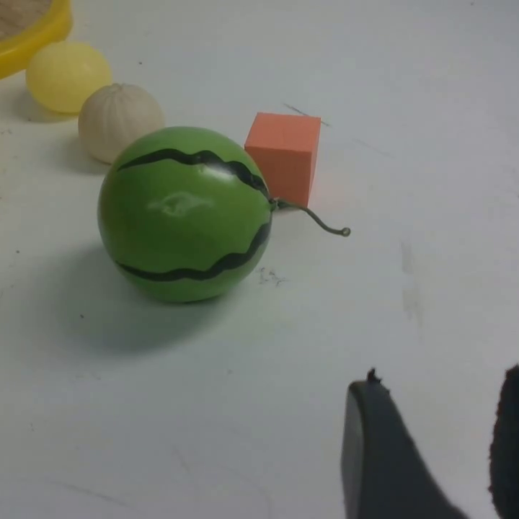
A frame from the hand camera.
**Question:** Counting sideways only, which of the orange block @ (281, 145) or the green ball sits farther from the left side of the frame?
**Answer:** The orange block.

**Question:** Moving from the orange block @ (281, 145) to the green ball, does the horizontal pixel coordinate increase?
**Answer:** No.

